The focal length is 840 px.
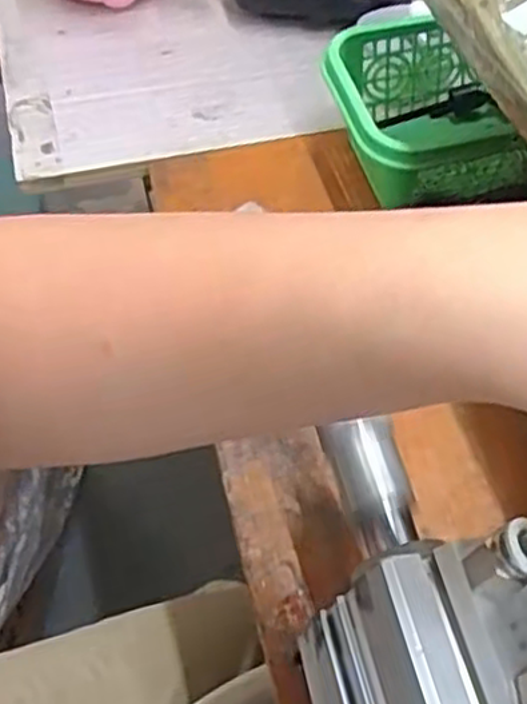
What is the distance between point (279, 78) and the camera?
18.30 inches

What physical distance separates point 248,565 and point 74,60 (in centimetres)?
30.7

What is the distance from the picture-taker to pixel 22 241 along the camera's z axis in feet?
0.725

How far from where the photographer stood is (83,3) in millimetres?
499

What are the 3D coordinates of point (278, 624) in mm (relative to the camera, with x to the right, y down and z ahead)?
(6, 95, 304)

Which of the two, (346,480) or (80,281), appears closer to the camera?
(80,281)

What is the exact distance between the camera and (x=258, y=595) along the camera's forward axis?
31.1 centimetres

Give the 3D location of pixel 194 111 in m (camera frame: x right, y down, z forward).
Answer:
(-0.037, -0.129, 0.452)

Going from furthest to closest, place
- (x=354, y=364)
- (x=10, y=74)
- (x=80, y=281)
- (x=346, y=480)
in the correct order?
(x=10, y=74) → (x=346, y=480) → (x=80, y=281) → (x=354, y=364)

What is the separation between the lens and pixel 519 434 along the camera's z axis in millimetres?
341

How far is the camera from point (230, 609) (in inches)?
22.05

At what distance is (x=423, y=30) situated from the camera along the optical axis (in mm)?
408

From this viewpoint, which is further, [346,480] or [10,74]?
[10,74]

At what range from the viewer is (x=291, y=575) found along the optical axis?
1.027ft

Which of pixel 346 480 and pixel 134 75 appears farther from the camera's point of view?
pixel 134 75

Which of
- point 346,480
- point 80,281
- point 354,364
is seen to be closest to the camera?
point 354,364

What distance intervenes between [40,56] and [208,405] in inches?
13.92

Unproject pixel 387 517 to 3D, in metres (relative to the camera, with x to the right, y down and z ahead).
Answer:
(0.037, 0.049, 0.251)

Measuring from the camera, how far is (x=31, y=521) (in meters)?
0.800

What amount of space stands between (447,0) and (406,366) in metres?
0.202

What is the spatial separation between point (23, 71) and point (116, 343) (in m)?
0.327

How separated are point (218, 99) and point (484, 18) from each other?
20.5 centimetres

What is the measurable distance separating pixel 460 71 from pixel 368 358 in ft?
1.046
